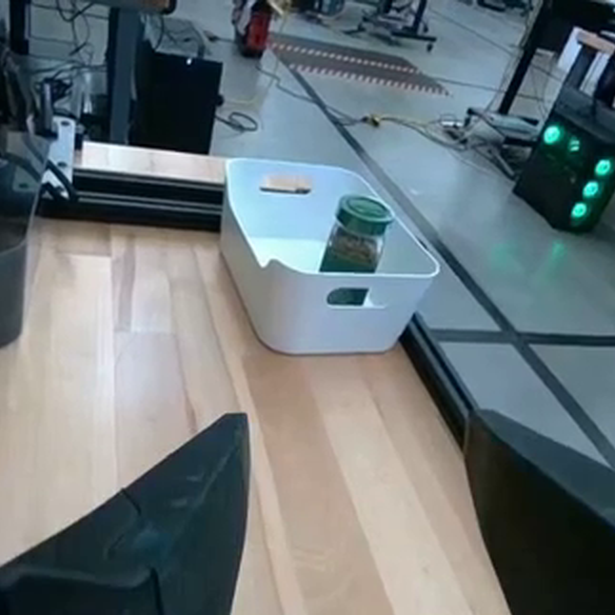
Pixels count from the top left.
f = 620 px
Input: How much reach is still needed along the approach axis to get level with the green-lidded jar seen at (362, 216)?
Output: 37 cm
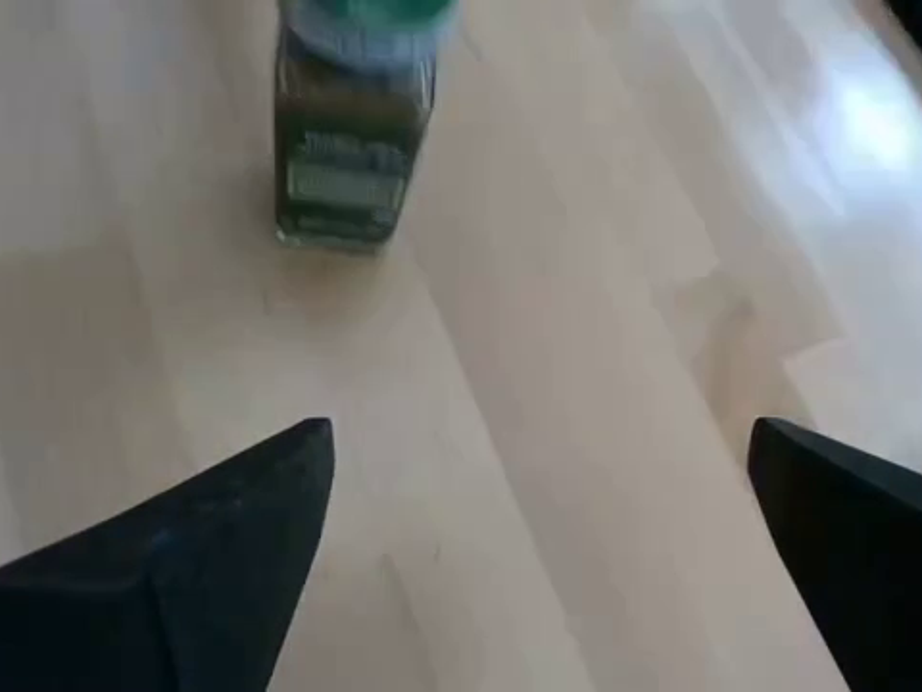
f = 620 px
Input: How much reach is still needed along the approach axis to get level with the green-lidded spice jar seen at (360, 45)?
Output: 6 cm
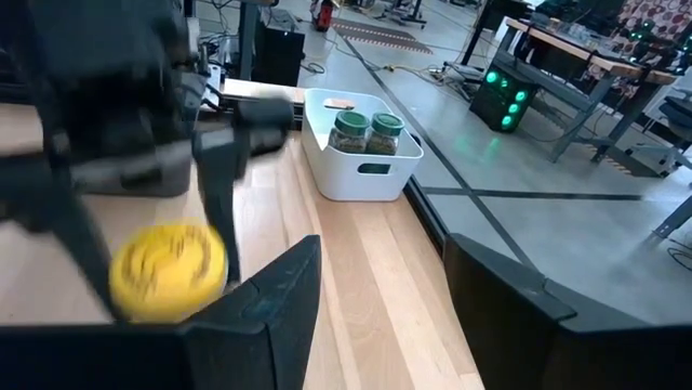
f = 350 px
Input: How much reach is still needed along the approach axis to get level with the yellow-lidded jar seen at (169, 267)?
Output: 4 cm
